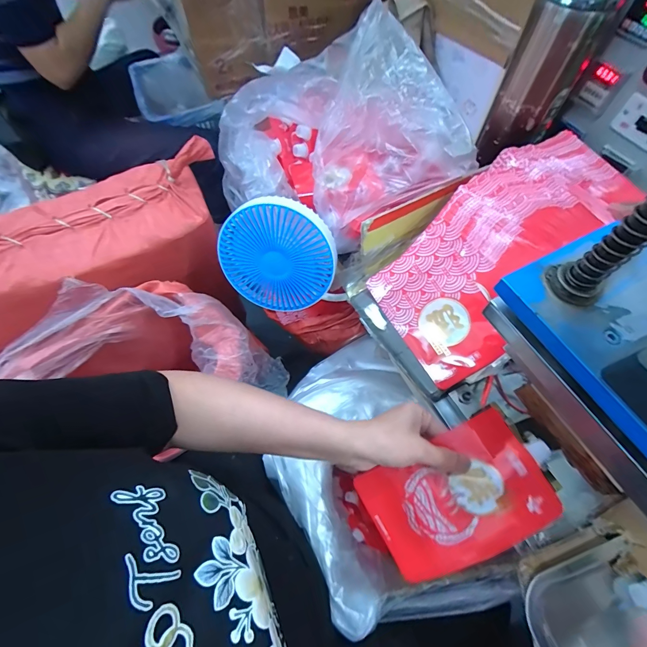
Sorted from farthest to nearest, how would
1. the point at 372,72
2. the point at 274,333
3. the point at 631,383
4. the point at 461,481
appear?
1. the point at 274,333
2. the point at 372,72
3. the point at 461,481
4. the point at 631,383

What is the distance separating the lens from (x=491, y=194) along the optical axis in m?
0.446

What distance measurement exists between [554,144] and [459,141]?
13.8cm

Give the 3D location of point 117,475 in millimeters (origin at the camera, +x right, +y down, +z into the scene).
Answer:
(-133, 98, 214)

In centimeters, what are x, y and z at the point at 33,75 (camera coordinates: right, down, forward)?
(-63.4, -54.2, 72.2)

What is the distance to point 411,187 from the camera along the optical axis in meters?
0.452

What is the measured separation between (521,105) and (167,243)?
57.0 centimetres

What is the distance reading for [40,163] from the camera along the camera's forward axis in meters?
0.912

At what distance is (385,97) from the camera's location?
0.425 meters

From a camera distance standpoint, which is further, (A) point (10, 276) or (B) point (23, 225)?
(B) point (23, 225)

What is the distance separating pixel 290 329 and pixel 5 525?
21.51 inches

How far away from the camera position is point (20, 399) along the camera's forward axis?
0.233 meters

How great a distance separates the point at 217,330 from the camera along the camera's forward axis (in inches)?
21.43

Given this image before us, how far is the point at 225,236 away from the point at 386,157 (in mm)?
244

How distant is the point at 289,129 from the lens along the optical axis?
57.1 cm

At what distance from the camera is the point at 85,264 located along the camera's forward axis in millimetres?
503

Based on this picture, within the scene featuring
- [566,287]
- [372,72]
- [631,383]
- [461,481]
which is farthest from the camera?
[372,72]

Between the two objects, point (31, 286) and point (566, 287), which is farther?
point (31, 286)

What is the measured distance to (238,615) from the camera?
0.208 meters

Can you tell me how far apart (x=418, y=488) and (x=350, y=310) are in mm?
408

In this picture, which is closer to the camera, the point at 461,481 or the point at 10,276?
the point at 461,481

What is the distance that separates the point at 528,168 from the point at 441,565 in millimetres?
496

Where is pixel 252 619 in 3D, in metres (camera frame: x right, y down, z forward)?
(-0.045, 0.188, 0.210)
